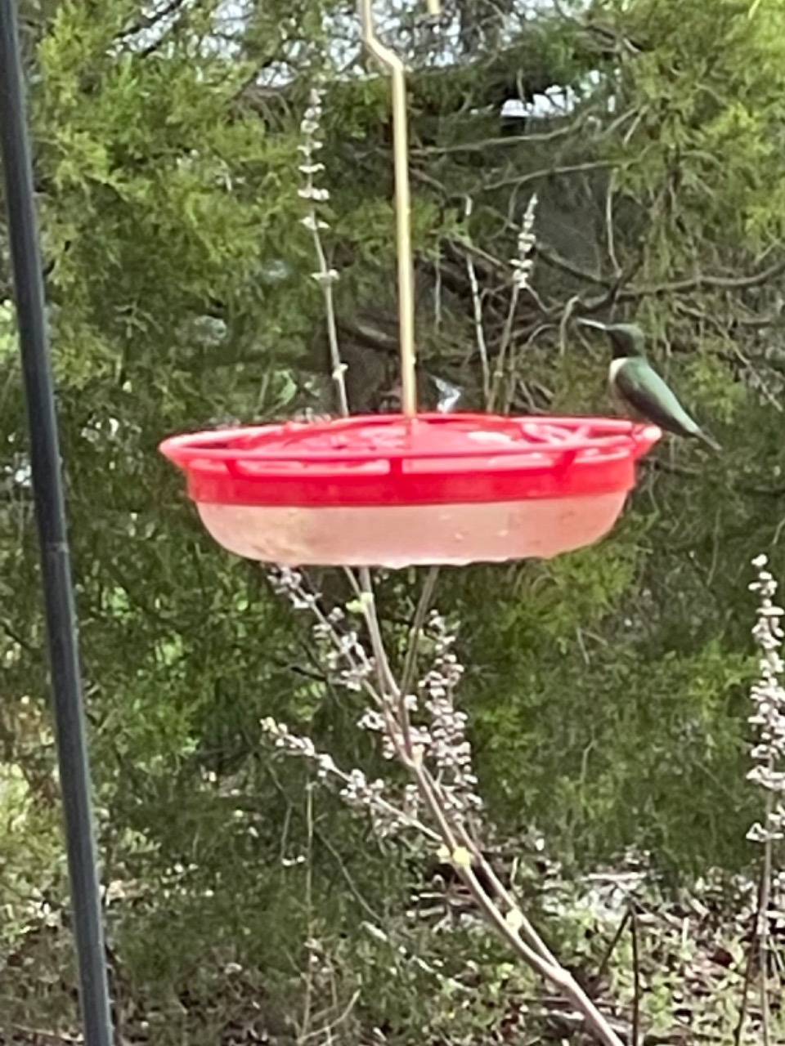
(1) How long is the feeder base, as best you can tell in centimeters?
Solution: ~17.3 cm
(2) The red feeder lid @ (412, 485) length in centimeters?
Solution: ~19.2 cm
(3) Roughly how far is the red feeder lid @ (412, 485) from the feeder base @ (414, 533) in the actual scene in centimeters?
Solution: ~2.8 cm
